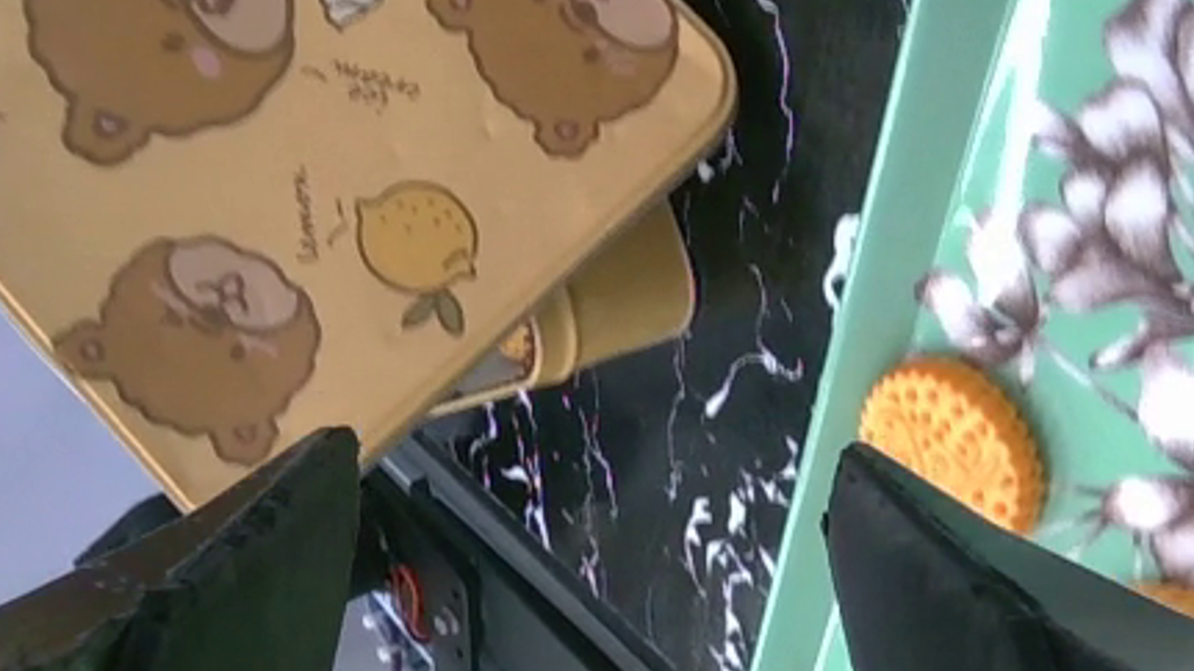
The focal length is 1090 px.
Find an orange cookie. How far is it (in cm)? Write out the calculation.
Location: (937, 414)
Opposite edges: (882, 381), (1043, 483)
Size in the image = √((1043 - 882)² + (483 - 381)²) = 191 px
Real size ≈ 4.2 cm
Distance = focal length · real size / size in the image = 1090 · 4.2 / 191 = 24.0 cm
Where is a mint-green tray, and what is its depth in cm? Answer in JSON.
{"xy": [1173, 178], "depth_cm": 20.0}
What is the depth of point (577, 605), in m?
0.461
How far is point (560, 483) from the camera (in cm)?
43.8
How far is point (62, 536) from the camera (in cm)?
83.7
